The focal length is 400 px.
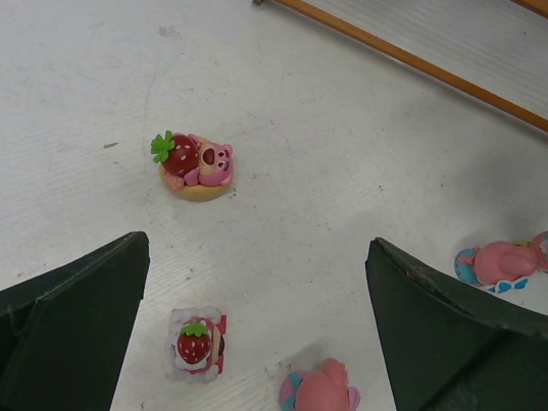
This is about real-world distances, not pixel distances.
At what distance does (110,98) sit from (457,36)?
1.275 feet

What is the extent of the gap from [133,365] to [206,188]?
0.481 feet

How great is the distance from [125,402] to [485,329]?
293 millimetres

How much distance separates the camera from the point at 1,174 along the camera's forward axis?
0.315 metres

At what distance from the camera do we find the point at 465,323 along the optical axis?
0.249 feet

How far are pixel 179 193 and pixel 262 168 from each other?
81 millimetres

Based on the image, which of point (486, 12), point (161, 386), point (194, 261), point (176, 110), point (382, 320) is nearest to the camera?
point (382, 320)

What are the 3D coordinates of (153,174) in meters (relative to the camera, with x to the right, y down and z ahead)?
(-0.103, -0.026, 0.343)

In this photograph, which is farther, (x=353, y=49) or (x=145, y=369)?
(x=353, y=49)

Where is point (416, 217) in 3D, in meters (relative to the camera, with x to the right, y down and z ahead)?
(0.138, 0.012, 0.388)

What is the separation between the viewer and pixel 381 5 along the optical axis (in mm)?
449

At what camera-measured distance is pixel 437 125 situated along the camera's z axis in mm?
424

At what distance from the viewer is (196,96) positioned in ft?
1.220

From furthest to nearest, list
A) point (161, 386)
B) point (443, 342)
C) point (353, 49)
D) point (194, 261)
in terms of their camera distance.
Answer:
point (353, 49), point (194, 261), point (161, 386), point (443, 342)

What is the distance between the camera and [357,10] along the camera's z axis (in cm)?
44.0

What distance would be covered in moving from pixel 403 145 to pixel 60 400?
1.249 ft

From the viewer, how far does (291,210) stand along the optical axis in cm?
36.2

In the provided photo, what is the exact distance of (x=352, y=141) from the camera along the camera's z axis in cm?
39.6

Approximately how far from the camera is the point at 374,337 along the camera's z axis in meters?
0.347

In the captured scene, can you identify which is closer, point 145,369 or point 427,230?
point 145,369

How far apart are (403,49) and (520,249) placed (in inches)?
9.55

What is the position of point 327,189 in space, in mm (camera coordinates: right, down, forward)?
(49, -15, 375)

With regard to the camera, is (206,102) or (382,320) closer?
(382,320)
